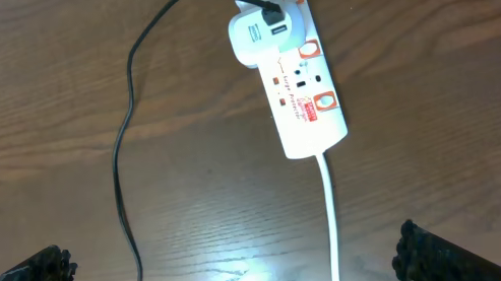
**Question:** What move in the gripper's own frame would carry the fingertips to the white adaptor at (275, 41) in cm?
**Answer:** 4.9 centimetres to the right, 3.1 centimetres up and 23.7 centimetres forward in the gripper frame.

